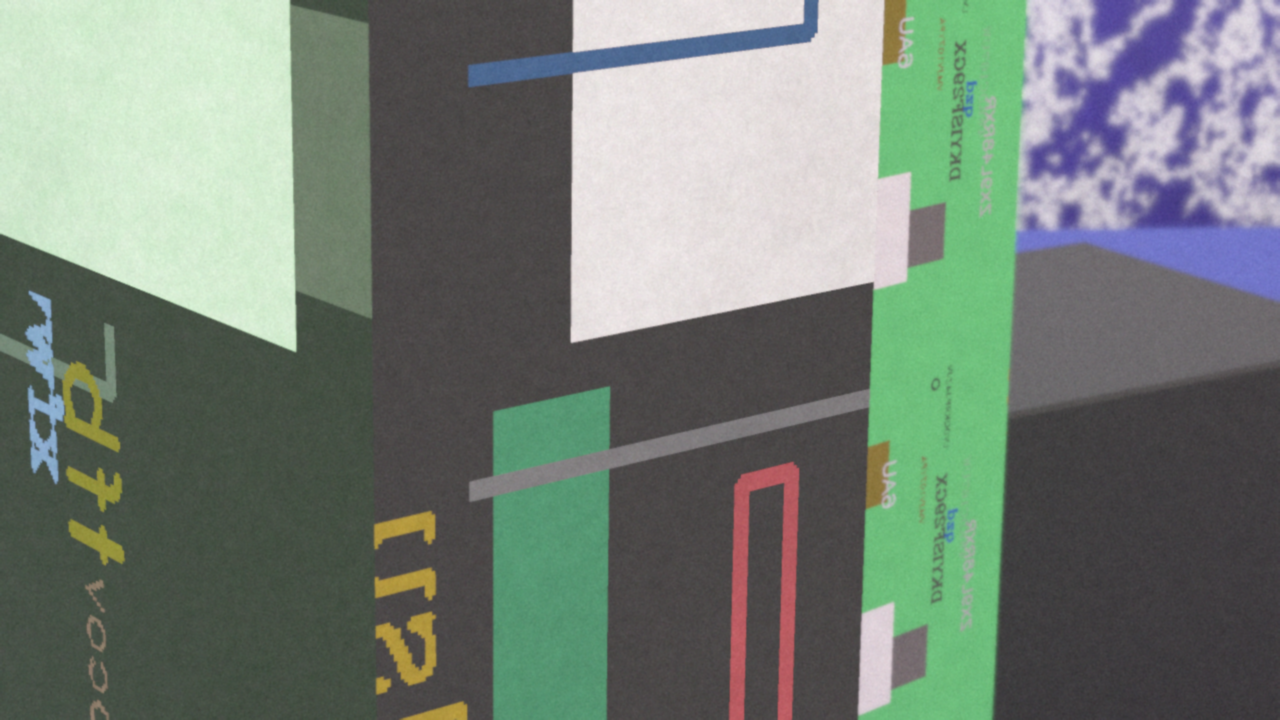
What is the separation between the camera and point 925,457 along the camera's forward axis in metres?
0.38

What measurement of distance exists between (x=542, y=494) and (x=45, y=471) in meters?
0.06

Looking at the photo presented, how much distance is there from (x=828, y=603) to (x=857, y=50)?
0.05m

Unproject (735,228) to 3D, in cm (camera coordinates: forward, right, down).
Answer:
(25.6, 0.8, -1.1)

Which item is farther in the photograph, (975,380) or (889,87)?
(975,380)

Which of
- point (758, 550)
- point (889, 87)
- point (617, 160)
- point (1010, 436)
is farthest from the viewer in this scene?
point (1010, 436)

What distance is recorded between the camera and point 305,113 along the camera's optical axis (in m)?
0.24

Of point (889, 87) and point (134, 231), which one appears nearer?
point (134, 231)

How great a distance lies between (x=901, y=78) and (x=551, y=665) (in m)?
0.13

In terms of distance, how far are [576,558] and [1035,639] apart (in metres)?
0.21

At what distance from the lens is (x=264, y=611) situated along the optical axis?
0.835 ft

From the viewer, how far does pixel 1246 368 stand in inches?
18.25

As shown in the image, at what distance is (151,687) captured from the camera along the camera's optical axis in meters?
0.27

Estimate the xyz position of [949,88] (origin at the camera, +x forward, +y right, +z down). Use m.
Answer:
(0.367, 0.039, -0.034)

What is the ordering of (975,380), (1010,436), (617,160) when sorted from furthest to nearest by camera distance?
(1010,436)
(975,380)
(617,160)

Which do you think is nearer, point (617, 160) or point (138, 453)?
point (617, 160)

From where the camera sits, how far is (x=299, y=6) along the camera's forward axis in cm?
23.4

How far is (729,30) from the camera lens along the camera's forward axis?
0.25 meters

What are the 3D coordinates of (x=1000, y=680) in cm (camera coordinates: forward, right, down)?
(44.9, 5.5, 4.9)

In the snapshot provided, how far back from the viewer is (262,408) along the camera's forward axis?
0.818ft

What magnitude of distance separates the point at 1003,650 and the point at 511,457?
0.22 metres

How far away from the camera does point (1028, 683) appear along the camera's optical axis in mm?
453

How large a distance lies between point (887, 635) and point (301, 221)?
0.526ft
